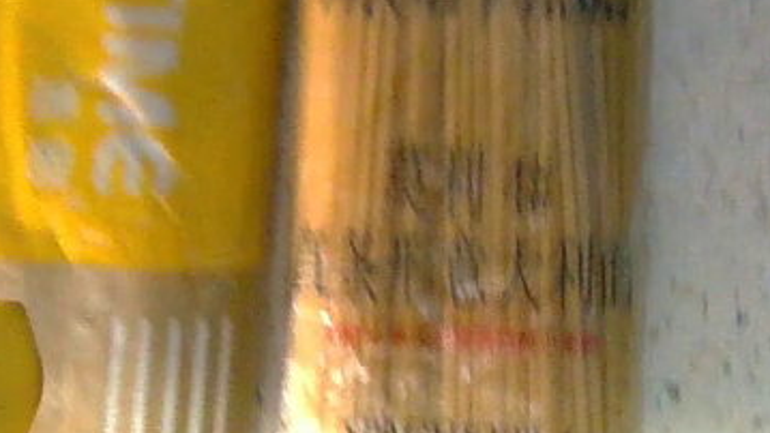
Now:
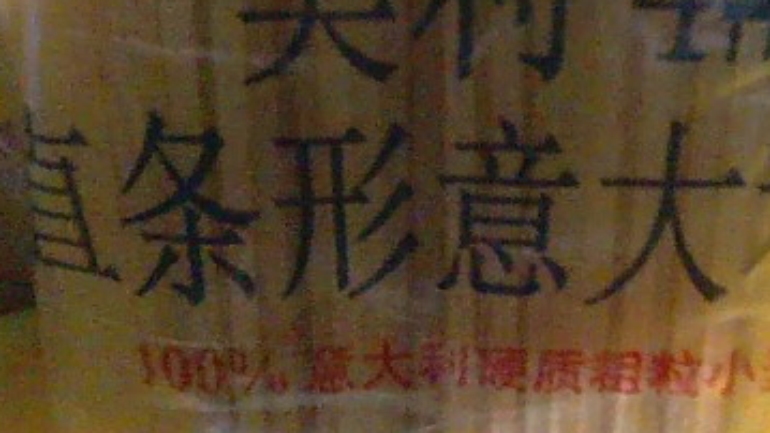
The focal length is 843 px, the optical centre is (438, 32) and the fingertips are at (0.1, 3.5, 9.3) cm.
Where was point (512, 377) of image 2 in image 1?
[467, 343]
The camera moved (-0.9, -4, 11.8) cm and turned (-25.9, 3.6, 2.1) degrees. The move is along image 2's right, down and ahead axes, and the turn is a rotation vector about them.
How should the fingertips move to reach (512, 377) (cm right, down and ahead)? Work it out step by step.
In image 1: (467, 343)
Lens distortion: small
Corrected for the turn = (467, 343) rotated by (25.9, -3.6, -2.1) degrees = (417, -52)
Parallax in y = -52 - 377 = -429 px
Pixels from centre = -52 - 32 = -84 px
Depth = (focal length × move down - pixels from centre × move ahead) / parallax = (843 × (-4) - (-84) × 11.8) / (-429) = (-3372 - (-991.2)) / (-429) = -2380.8 / (-429) = 5.5 cm
Right of the camera = (x - centre x) × depth / focal length = (512 - 438) × 5.5 / 843 = 0.5 cm
Down from the camera = (y - centre y) × depth / focal length = (377 - 32) × 5.5 / 843 = 2.3 cm
From the fingertips = (right, down, depth) - fingertips = (0.5, 2.3, 5.5) - (0.1, 3.5, 9.3) = (0.4, -1.2, -3.8) cm
Would the fingertips close on that exact spot? no
